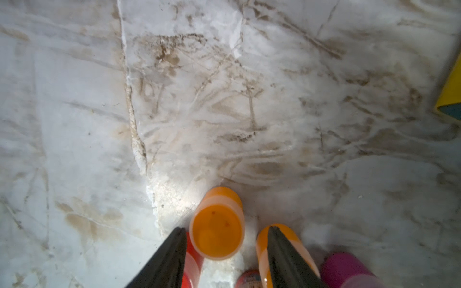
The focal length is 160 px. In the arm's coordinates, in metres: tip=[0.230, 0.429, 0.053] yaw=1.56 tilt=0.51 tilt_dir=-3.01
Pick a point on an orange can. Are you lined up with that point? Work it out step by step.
Orange can: pixel (216, 234)
Where the gripper would land: (228, 231)
Error right in the picture ≈ -0.008 m
Error up in the picture ≈ -0.002 m
Picture right, in the arm's axes = (cos(yaw), sin(yaw)) = (cos(1.56), sin(1.56)) = (0.011, 1.000)
Picture up, in the arm's axes = (-sin(yaw), cos(yaw)) = (-1.000, 0.011)
Move = error right × picture right + error up × picture up = -0.008 × (0.011, 1.000) + (-0.002) × (-1.000, 0.011) = (0.002, -0.008) m
Goal = tip + move = (0.230, 0.429) + (0.002, -0.008) = (0.232, 0.421) m
Length of the move = √(0.002² + (-0.008)²) = 0.008 m
Lined up (within 0.02 m)? 0.008 < 0.02, so yes
